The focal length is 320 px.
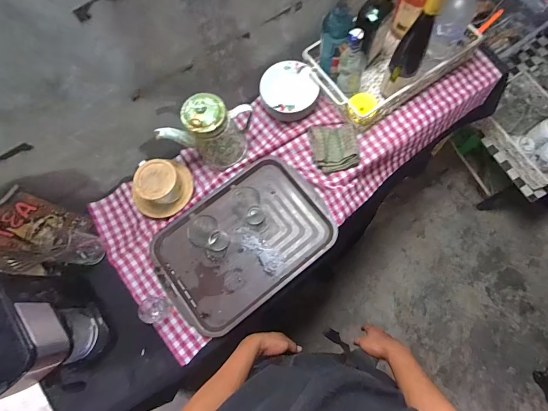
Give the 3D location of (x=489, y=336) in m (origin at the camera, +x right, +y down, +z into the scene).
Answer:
(0.989, 0.600, 1.371)

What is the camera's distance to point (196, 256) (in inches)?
31.84

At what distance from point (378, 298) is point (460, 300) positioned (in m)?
0.39

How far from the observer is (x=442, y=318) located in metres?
1.40

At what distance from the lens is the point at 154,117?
76.8 centimetres

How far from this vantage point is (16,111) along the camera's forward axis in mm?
591

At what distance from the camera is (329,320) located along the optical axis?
139.5 cm

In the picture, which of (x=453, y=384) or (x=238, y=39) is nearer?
(x=238, y=39)

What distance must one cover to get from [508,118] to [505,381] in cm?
112.5

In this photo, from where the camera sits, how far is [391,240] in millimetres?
1526

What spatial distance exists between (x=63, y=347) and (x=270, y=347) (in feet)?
1.25

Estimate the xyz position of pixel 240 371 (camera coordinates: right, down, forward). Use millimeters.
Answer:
(-59, 303, 584)

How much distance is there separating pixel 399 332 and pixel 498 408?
0.50 m

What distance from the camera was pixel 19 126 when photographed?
2.011 ft

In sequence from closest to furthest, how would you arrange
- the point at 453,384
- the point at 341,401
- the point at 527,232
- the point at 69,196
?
1. the point at 341,401
2. the point at 69,196
3. the point at 453,384
4. the point at 527,232

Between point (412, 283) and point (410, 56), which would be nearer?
point (410, 56)

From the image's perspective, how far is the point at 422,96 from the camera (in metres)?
0.83

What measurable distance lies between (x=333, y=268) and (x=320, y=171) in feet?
2.40

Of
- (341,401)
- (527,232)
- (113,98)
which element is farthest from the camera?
(527,232)

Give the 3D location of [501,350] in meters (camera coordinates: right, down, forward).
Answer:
(1.030, 0.657, 1.346)

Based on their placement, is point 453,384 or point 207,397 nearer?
point 207,397

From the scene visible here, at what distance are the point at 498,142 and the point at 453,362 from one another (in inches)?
37.89

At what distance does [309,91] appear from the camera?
0.81 metres
